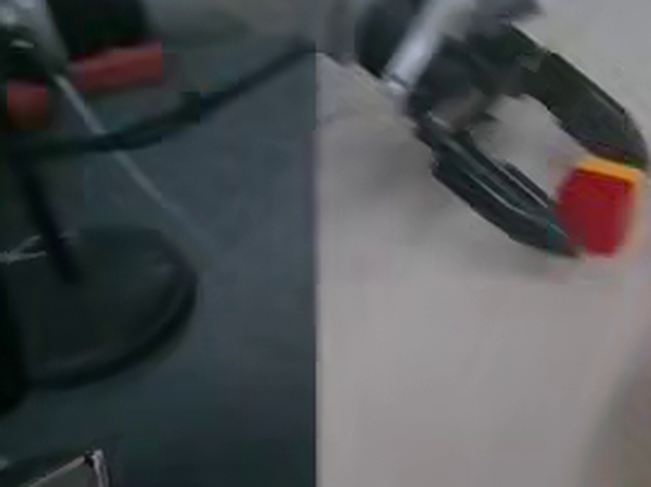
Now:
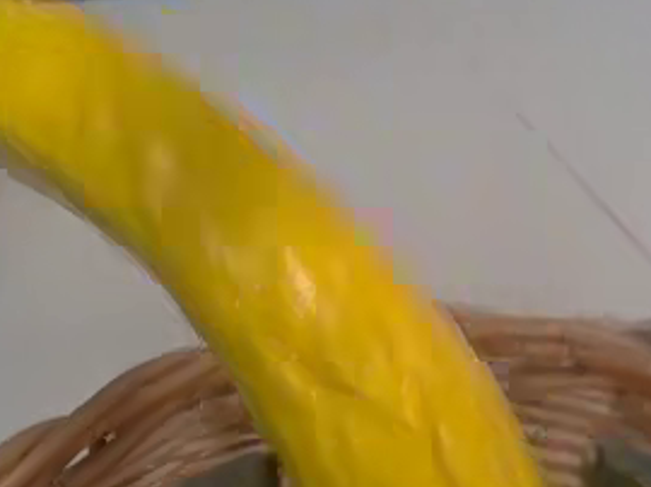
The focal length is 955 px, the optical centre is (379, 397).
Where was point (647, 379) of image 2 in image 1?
out of view
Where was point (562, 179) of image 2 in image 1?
out of view
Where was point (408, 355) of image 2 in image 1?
out of view
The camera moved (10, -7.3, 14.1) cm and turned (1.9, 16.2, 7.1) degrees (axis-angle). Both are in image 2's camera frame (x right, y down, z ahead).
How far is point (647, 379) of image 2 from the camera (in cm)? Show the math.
Match in image 1: out of view, so can't triangulate
Depth by eye ≈ 19.0 cm
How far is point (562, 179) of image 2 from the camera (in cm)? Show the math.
Match in image 1: out of view, so can't triangulate
Depth by eye ≈ 41.9 cm
